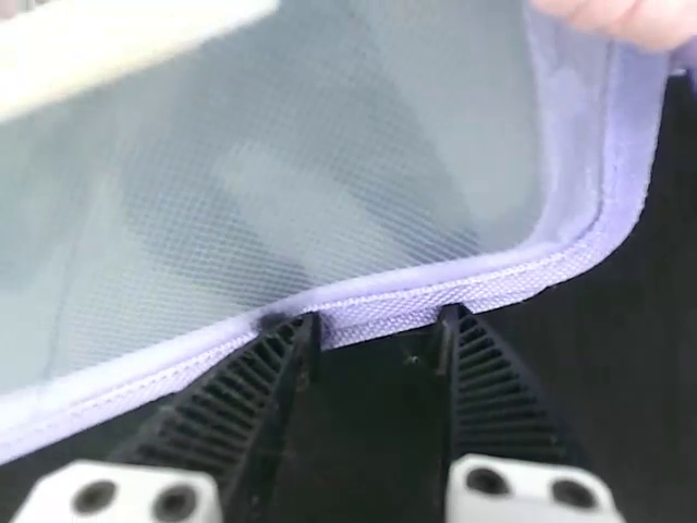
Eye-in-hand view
The camera is separated from the spot at (x=508, y=279) by 13 cm.
The segment joining the spot at (x=264, y=363) and the spot at (x=462, y=336) has a length of 5 cm.
The distance from the camera to the spot at (x=264, y=363) is 11 cm.
As the crow flies, the spot at (x=508, y=279) to the spot at (x=19, y=491) is 15 cm.
Of the two, the spot at (x=650, y=469) and the spot at (x=462, y=336), the one nearest the camera is the spot at (x=462, y=336).
The camera is separated from the spot at (x=561, y=209) by 13 cm.
The spot at (x=19, y=491) sits 14 cm from the camera.
Relative to the camera, the spot at (x=168, y=488) sits at a depth of 8 cm.
